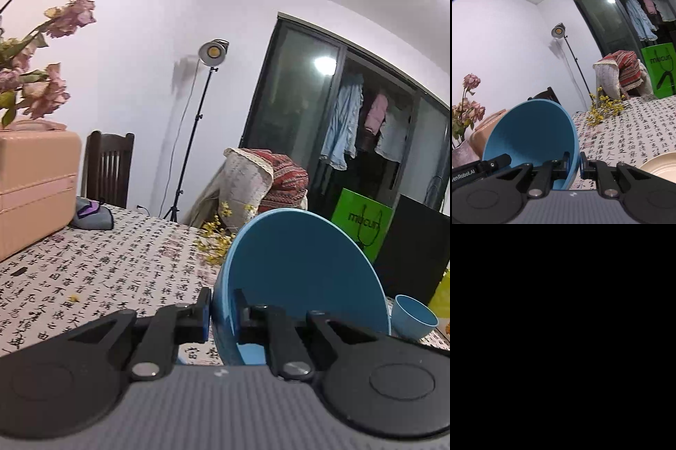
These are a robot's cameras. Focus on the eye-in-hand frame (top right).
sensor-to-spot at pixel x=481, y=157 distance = 50.6 centimetres
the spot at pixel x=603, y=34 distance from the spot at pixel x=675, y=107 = 189.7 centimetres
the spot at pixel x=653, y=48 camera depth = 46.9 centimetres
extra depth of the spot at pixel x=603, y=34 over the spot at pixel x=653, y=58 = 130.9 centimetres
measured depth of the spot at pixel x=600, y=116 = 59.8 centimetres
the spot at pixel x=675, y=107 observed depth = 40.9 centimetres
